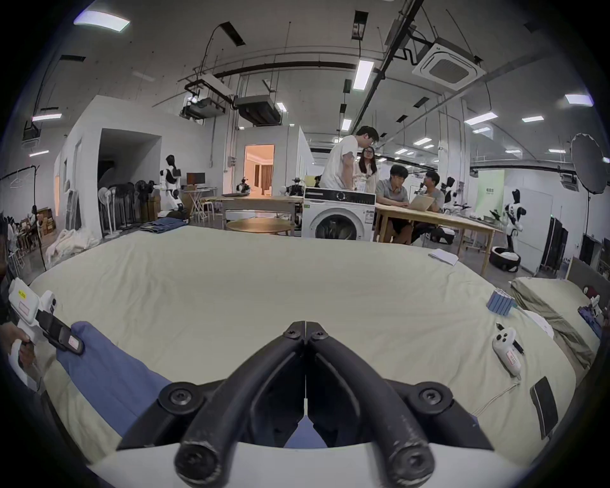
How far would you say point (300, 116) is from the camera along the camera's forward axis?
6.92m

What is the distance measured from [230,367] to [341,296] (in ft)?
1.02

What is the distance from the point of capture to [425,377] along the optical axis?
0.657ft

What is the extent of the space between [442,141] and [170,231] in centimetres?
761.2

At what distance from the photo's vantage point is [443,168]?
15.391 feet

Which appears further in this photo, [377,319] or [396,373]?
[377,319]

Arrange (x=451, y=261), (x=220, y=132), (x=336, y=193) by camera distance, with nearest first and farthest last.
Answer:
1. (x=451, y=261)
2. (x=336, y=193)
3. (x=220, y=132)

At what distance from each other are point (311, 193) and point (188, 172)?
5.07 m

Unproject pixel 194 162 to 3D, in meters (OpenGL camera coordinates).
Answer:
(-3.476, 2.567, -4.614)

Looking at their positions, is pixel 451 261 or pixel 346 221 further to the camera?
pixel 346 221

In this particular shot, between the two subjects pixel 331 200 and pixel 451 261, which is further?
pixel 331 200

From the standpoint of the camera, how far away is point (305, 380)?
0.265 ft

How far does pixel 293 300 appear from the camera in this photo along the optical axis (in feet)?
1.37

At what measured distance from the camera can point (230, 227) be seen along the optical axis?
65.52 inches

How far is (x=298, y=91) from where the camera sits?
18.370ft

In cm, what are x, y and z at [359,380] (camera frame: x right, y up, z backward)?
(2.3, -5.6, -5.8)

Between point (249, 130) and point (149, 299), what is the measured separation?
681.2 cm

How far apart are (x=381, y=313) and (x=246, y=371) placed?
0.39 meters

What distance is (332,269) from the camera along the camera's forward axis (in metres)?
0.60

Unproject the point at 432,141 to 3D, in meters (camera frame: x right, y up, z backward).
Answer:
(4.994, 4.014, -5.170)

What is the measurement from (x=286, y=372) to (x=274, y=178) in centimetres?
640.1

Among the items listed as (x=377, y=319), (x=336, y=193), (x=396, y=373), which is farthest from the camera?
(x=336, y=193)

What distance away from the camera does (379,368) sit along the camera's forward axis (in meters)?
0.23
